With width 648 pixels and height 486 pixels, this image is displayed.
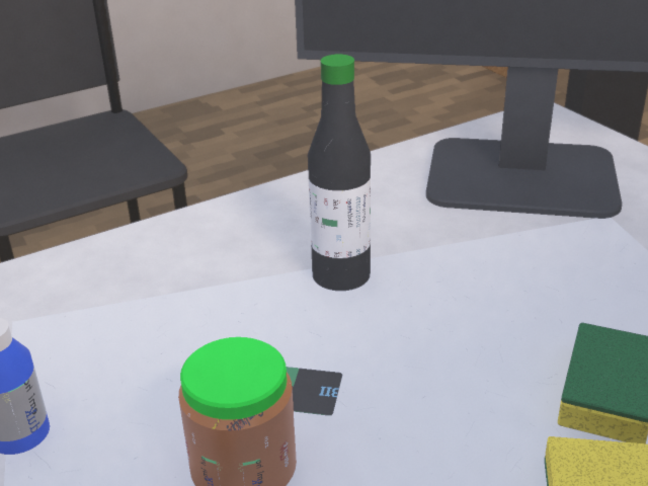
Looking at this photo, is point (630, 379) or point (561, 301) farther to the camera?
point (561, 301)

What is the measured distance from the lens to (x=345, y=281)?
854 mm

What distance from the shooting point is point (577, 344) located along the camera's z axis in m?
0.73

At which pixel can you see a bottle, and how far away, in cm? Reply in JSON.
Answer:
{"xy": [5, 388], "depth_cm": 64.7}

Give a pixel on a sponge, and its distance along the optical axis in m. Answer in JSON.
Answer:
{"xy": [611, 384], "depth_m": 0.690}

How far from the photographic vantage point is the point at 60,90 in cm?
199.8

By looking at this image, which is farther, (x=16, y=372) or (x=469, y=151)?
(x=469, y=151)

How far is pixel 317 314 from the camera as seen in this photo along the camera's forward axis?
82.8 centimetres

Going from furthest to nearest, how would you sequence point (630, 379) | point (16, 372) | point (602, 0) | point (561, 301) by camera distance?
point (602, 0)
point (561, 301)
point (630, 379)
point (16, 372)

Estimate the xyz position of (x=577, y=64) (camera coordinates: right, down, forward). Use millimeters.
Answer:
(280, -198, 956)

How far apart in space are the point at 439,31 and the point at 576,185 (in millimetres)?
241

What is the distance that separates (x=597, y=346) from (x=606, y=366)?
2.5 cm

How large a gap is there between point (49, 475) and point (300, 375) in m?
0.22

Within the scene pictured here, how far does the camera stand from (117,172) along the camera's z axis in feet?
5.97

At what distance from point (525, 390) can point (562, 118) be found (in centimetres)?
56.5

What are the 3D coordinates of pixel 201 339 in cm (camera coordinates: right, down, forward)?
(-11.5, 9.1, 80.0)

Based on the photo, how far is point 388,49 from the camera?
98.6 cm

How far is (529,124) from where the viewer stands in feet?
3.33

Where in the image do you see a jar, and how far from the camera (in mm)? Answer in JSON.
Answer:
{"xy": [238, 414], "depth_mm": 583}

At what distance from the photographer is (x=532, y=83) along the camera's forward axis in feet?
3.24
